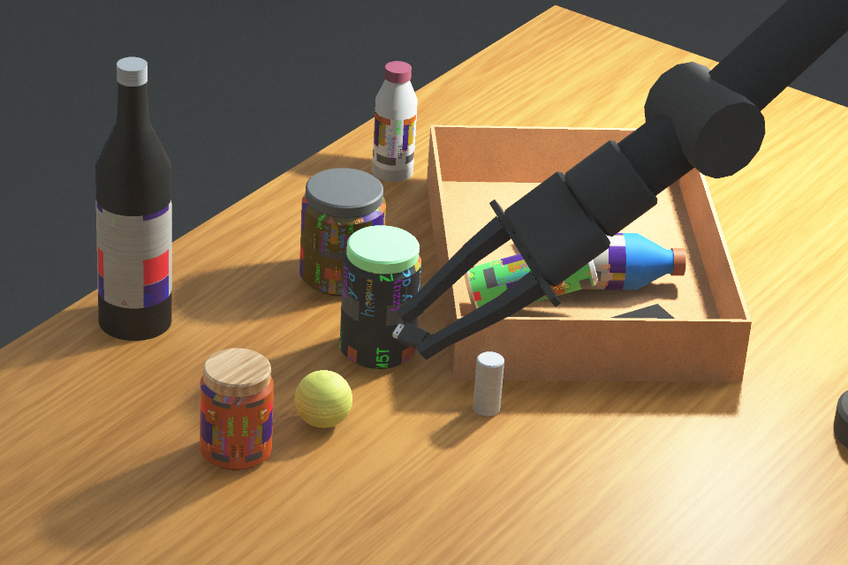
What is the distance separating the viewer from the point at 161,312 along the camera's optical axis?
8.061 ft

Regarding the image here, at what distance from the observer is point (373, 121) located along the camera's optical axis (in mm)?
2881

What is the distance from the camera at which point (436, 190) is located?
263.5 cm

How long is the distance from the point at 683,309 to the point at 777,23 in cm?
63.0

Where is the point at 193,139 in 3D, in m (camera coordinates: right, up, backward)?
(-0.403, 0.250, -4.177)

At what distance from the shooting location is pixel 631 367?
2.438 meters

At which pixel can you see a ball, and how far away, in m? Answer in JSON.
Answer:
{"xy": [323, 399], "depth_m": 2.314}

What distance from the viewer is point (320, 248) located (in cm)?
251.9

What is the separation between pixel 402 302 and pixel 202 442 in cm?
25.9

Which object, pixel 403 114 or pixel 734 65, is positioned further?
pixel 403 114

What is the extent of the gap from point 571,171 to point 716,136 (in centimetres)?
12.6

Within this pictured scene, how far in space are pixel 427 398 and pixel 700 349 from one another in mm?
284

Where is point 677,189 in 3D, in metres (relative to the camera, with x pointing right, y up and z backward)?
(0.296, 0.109, -2.778)

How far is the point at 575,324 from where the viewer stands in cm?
240.4

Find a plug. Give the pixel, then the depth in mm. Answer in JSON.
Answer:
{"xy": [410, 335], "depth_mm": 2014}

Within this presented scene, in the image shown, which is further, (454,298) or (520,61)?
(520,61)

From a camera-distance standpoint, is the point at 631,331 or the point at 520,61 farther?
the point at 520,61

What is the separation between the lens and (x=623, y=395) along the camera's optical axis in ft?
7.959

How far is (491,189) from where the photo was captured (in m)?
2.754
